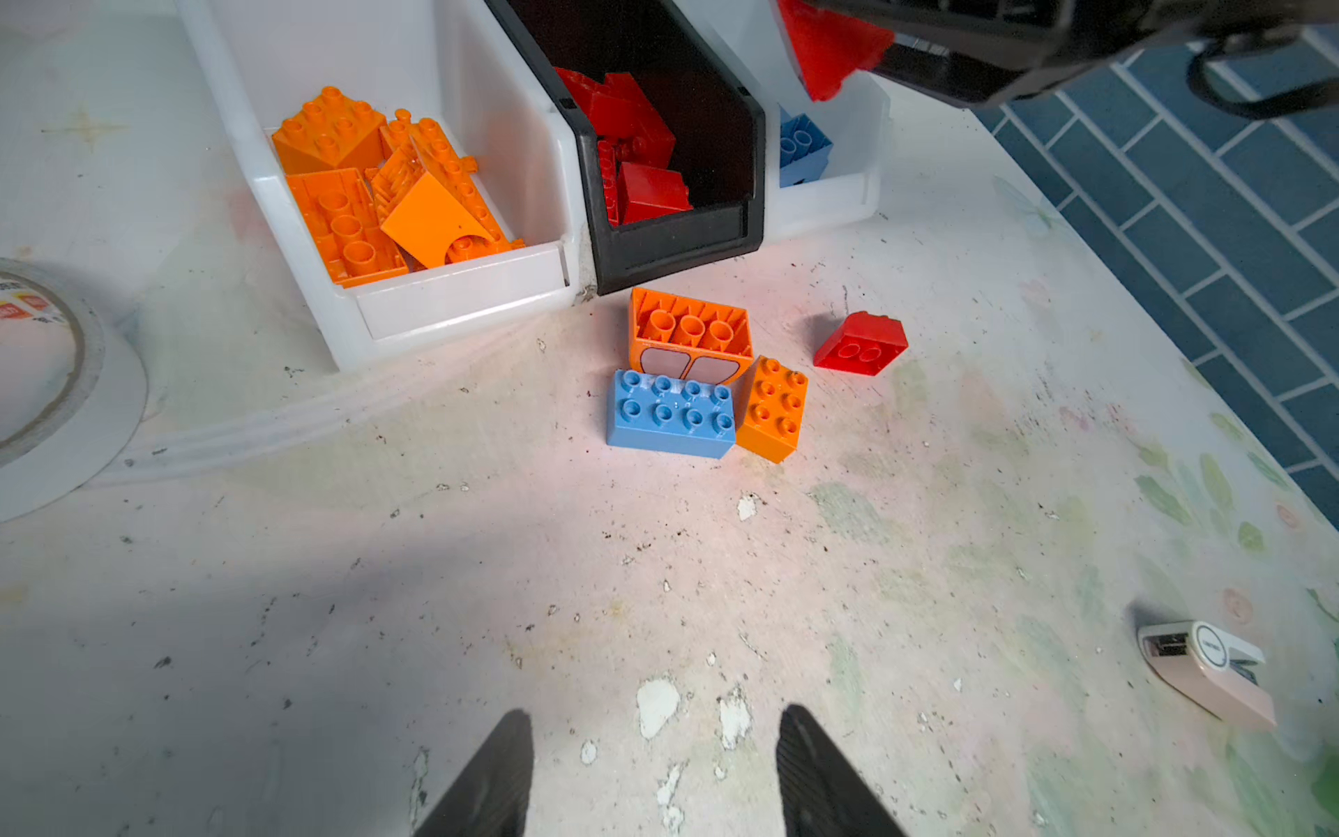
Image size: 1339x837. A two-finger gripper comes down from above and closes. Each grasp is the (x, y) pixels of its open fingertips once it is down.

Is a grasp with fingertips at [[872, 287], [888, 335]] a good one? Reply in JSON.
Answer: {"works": false, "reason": "misses"}

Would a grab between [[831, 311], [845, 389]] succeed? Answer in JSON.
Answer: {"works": true}

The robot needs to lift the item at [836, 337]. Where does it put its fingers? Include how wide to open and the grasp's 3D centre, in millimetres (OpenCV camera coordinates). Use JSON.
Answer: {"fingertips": [[796, 349], [900, 363]], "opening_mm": 83, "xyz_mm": [130, -56, 309]}

